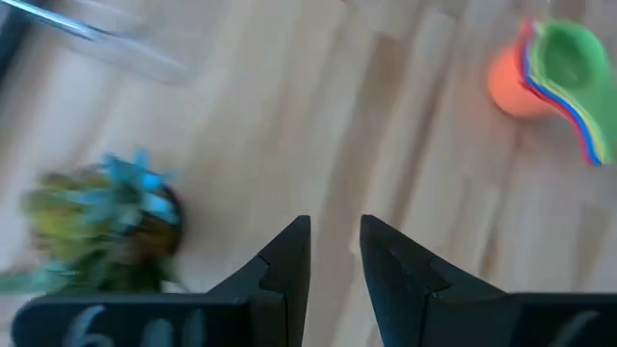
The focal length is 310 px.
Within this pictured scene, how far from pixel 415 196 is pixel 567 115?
0.153m

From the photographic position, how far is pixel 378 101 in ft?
1.070

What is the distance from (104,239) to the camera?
0.636 ft

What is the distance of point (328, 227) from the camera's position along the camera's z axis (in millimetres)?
307

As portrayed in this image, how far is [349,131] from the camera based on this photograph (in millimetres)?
320

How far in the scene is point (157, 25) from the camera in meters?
0.315

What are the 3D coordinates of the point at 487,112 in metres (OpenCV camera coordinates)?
(0.191, -0.069, 0.336)

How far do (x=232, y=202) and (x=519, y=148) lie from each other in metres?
0.307

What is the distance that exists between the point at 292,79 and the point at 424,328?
293 millimetres

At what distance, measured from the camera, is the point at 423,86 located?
33.3 cm

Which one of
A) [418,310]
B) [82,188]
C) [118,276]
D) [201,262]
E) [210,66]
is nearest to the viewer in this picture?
[418,310]

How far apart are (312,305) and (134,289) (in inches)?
6.30

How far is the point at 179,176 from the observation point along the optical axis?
11.83 inches

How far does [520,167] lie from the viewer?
331 mm

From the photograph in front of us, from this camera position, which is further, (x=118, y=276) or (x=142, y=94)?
(x=142, y=94)

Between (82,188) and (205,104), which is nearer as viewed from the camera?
(82,188)

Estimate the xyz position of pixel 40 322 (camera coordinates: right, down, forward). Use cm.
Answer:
(-3.1, 1.7, 3.6)
